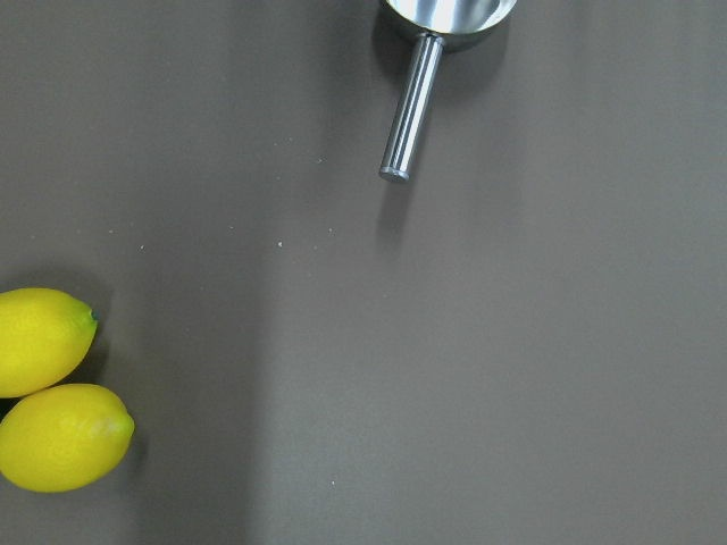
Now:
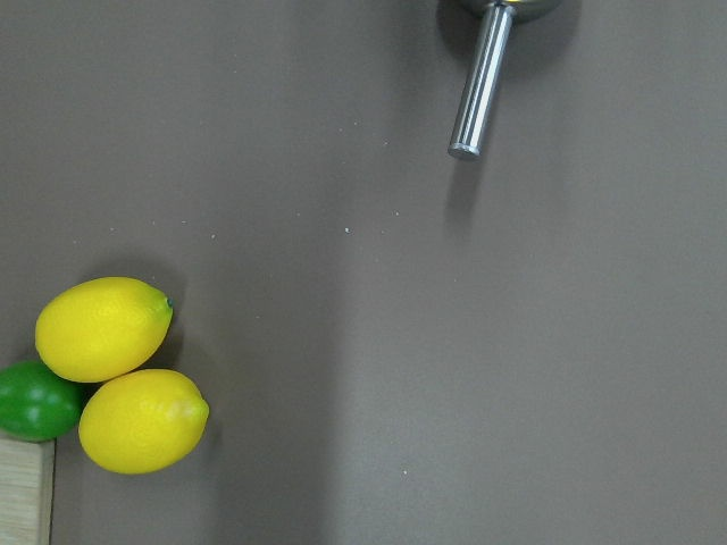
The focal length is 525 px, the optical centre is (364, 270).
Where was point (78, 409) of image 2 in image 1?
out of view
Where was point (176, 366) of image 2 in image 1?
[102, 378]
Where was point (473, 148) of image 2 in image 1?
[402, 172]
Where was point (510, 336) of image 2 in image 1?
[436, 350]
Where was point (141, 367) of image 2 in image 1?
[62, 381]
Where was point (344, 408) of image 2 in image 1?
[274, 420]
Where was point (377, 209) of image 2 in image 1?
[310, 224]
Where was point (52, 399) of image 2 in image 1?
out of view
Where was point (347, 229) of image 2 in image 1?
[279, 243]
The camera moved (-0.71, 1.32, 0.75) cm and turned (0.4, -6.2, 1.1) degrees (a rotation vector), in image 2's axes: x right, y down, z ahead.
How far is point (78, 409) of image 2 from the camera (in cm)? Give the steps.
Match in image 1: out of view, so can't triangulate
Depth ≈ 36.4 cm
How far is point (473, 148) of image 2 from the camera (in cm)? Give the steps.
Match in image 1: (402, 172)
Lens distortion: small
Corrected for the turn = (402, 172) rotated by (-0.4, 6.2, -1.1) degrees = (458, 173)
Disparity in y = 173 - 148 = 25 px
Pixels from centre = 173 - 270 = -97 px
Depth = (focal length * move down - pixels from centre * move ahead) / disparity = (525 * 1.32 - (-97) * 0.75) / 25 = (693 - (-72.75)) / 25 = 765.75 / 25 = 30.6 cm
